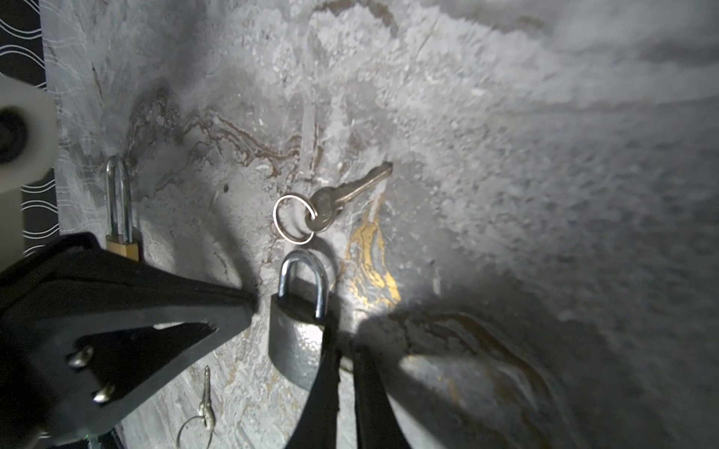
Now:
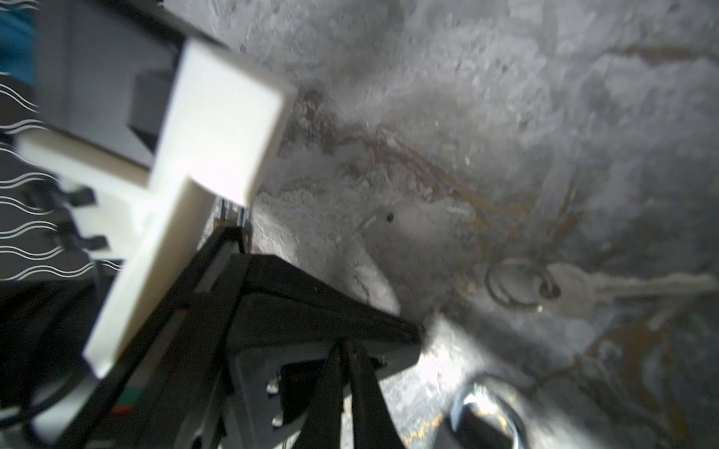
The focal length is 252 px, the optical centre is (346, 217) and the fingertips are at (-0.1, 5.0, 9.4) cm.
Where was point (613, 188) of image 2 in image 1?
[335, 117]
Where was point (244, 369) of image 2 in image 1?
[29, 346]
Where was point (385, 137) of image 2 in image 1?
[212, 117]
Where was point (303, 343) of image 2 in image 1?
[89, 315]
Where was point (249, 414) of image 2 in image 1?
[56, 390]
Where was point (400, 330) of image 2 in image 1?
[224, 296]
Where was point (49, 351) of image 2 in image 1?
out of view
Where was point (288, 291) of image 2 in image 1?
[102, 276]
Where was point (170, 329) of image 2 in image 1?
out of view
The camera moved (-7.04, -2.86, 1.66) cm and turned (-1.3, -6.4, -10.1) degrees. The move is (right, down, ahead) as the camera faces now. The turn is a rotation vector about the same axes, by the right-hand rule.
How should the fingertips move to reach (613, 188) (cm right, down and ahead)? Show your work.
Same point in image 1: (335, 117)
Lens distortion: small
With the camera's turn undone = (335, 117) rotated by (1.3, 6.4, 10.1) degrees = (382, 112)
Shift in x = 382 − 613 = -231 px
Pixels from centre = 382 − 346 = 36 px
Depth = (focal length × move right − pixels from centre × move ahead) ÷ shift = (252 × (-7.04) − 36 × 1.66) ÷ (-231) = (-1774.08 − 59.76) ÷ (-231) = -1833.84 ÷ (-231) = 7.9 cm
Right of the camera = (x − centre x) × depth ÷ focal length = (613 − 346) × 7.9 ÷ 252 = 8.4 cm
Down from the camera = (y − centre y) × depth ÷ focal length = (188 − 217) × 7.9 ÷ 252 = -0.9 cm
From the fingertips = (right, down, depth) − fingertips = (8.4, -0.9, 7.9) − (-0.1, 5.0, 9.4) = (8.5, -5.9, -1.5) cm
Between the fingers? no
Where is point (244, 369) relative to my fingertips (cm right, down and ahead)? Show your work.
Same point in image 1: (29, 346)
Lens distortion: small
With the camera's turn undone = (29, 346) rotated by (1.3, 6.4, 10.1) degrees = (81, 276)
Shift in x = 81 − 244 = -163 px
Pixels from centre = 81 − 346 = -265 px
Depth = (focal length × move right − pixels from centre × move ahead) ÷ shift = (252 × (-7.04) − (-265) × 1.66) ÷ (-163) = (-1774.08 − (-439.9)) ÷ (-163) = -1334.18 ÷ (-163) = 8.2 cm
Right of the camera ≈ -3.3 cm
Down from the camera ≈ 4.6 cm
From the fingertips = (right, down, depth) − fingertips = (-3.3, 4.6, 8.2) − (-0.1, 5.0, 9.4) = (-3.2, -0.4, -1.2) cm
Between the fingers? maybe
